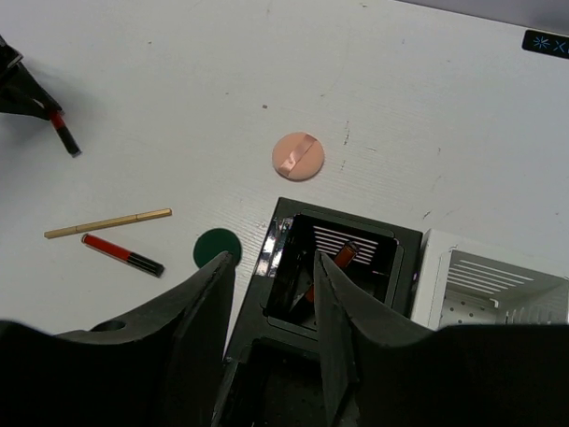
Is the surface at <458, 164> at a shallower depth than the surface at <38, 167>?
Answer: yes
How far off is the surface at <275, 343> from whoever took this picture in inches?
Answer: The surface at <275, 343> sits about 9.3 inches away.
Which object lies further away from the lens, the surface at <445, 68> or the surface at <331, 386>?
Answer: That's the surface at <445, 68>.
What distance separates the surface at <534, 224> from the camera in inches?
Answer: It's roughly 14.7 inches from the lens.
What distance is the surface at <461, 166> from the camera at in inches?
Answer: It's roughly 16.0 inches from the lens.
